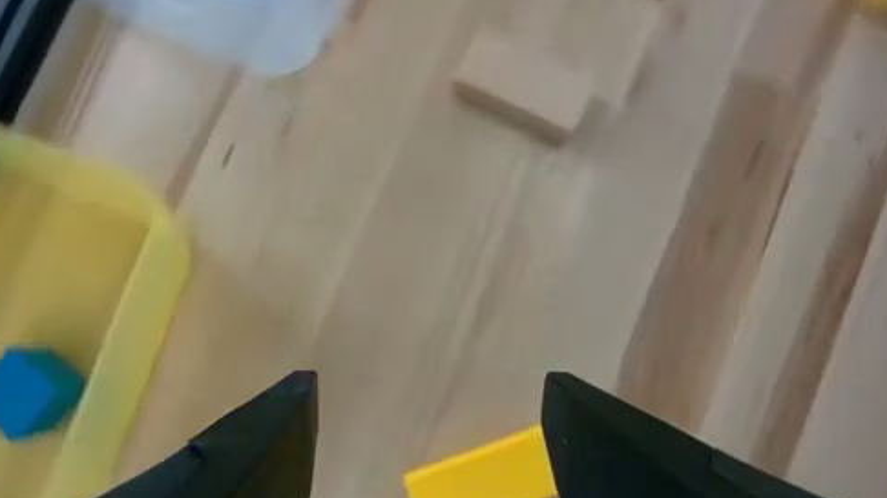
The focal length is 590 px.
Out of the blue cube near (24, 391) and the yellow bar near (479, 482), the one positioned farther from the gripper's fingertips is the blue cube.
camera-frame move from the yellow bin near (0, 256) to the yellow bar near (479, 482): 22.6 centimeters right, 10.1 centimeters down and 2.2 centimeters back
